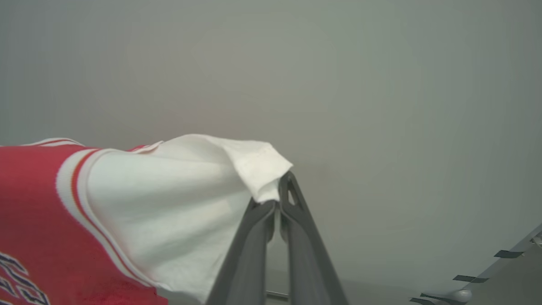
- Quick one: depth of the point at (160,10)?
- approx. 21.4 centimeters
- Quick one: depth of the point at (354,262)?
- approx. 43.3 centimeters
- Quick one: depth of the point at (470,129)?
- approx. 25.1 centimeters
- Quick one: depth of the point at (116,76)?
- approx. 25.7 centimeters
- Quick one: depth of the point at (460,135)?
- approx. 25.7 centimeters
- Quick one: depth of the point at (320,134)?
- approx. 27.5 centimeters
